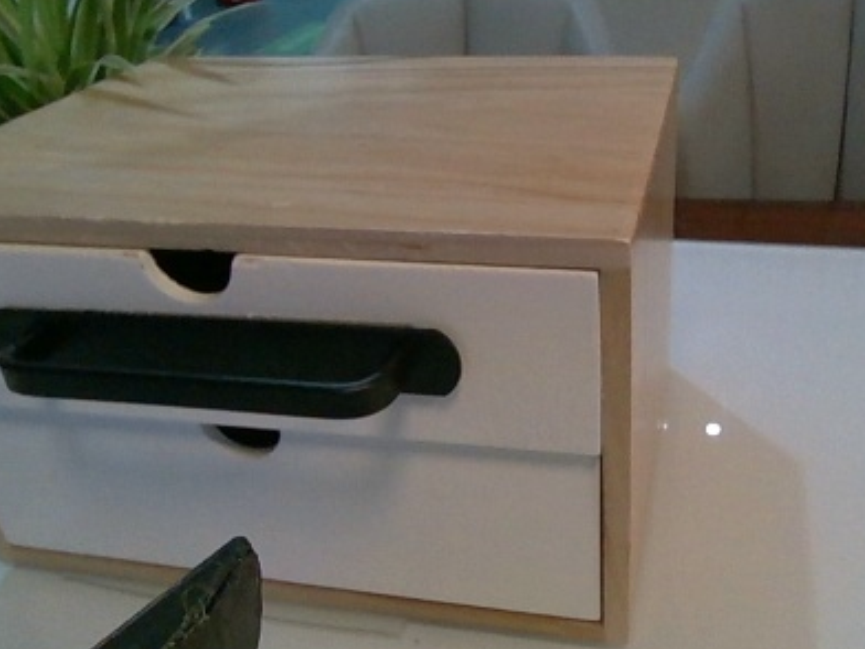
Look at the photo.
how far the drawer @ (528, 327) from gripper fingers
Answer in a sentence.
It measures 22.5 centimeters.

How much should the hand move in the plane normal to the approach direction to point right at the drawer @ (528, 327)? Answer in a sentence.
The gripper should go 1.6 centimeters left and 7.7 centimeters down.

